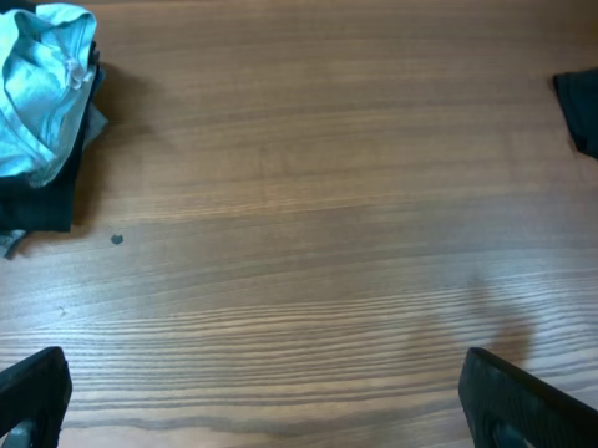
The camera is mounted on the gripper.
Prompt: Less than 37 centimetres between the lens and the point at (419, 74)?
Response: No.

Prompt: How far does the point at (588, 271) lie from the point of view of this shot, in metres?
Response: 0.574 metres.

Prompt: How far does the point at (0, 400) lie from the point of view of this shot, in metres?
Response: 0.067 metres.

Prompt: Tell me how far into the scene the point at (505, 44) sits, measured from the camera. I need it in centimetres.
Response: 69.7 centimetres.

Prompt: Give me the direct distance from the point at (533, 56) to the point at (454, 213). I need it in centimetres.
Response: 33.8 centimetres.

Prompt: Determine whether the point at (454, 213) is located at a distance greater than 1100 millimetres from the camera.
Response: No.

